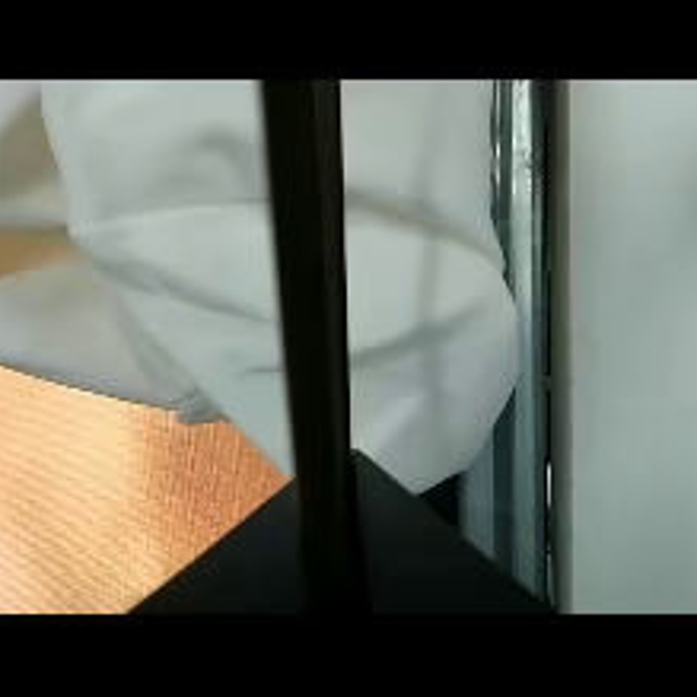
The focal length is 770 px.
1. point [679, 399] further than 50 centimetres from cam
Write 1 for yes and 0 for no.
0
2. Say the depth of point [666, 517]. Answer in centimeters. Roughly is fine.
31 centimetres.
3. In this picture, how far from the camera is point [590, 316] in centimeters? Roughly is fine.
31 centimetres.
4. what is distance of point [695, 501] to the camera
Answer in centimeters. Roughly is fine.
31 centimetres.
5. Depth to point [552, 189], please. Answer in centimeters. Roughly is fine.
31 centimetres.
